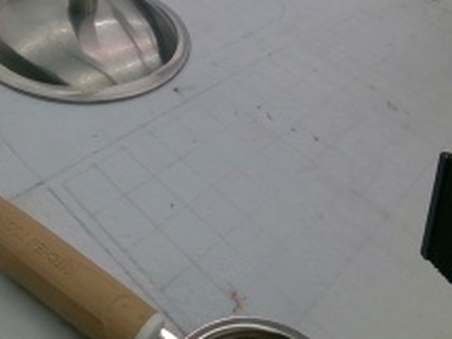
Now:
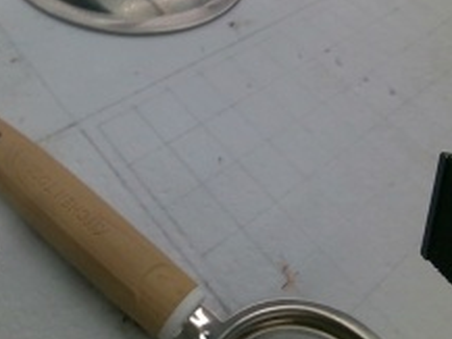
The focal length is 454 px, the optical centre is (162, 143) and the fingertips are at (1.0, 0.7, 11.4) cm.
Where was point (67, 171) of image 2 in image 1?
[37, 223]
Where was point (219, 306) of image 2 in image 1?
[178, 331]
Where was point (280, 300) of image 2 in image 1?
[231, 319]
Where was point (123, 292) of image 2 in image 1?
[93, 322]
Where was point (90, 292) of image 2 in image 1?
[63, 328]
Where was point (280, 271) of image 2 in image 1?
[230, 298]
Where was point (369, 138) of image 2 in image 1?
[299, 178]
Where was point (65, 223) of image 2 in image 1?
[39, 267]
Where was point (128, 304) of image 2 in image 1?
[97, 333]
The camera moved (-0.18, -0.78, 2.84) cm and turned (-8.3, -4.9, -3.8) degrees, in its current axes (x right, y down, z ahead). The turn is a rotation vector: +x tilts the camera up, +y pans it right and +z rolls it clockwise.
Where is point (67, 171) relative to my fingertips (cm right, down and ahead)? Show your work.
In image 1: (37, 223)
Lens distortion: small
Without the rotation = (37, 223) rotated by (8.3, 4.9, 3.8) degrees = (77, 149)
Disparity in y = 149 - 171 = -22 px
Pixels from centre = 149 - 143 = 6 px
Depth = (focal length * move down - pixels from centre * move ahead) / disparity = (454 * (-0.78) - 6 * 2.84) / (-22) = (-354.12 - 17.04) / (-22) = -371.16 / (-22) = 16.9 cm
Right of the camera = (x - centre x) * depth / focal length = (67 - 162) * 16.9 / 454 = -3.5 cm
Down from the camera = (y - centre y) * depth / focal length = (171 - 143) * 16.9 / 454 = 1.0 cm
Offset = (right, down, depth) - fingertips = (-3.5, 1.0, 16.9) - (1.0, 0.7, 11.4) = (-4.5, 0.3, 5.5) cm
Is that point where the fingertips would close? no
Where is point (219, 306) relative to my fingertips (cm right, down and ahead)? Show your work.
In image 1: (178, 331)
Lens distortion: small
Without the rotation = (178, 331) rotated by (8.3, 4.9, 3.8) degrees = (206, 260)
Disparity in y = 260 - 306 = -46 px
Pixels from centre = 260 - 143 = 117 px
Depth = (focal length * move down - pixels from centre * move ahead) / disparity = (454 * (-0.78) - 117 * 2.84) / (-46) = (-354.12 - 332.28) / (-46) = -686.4 / (-46) = 14.9 cm
Right of the camera = (x - centre x) * depth / focal length = (219 - 162) * 14.9 / 454 = 1.9 cm
Down from the camera = (y - centre y) * depth / focal length = (306 - 143) * 14.9 / 454 = 5.3 cm
Offset = (right, down, depth) - fingertips = (1.9, 5.3, 14.9) - (1.0, 0.7, 11.4) = (0.9, 4.6, 3.5) cm
Is that point where the fingertips would close? no
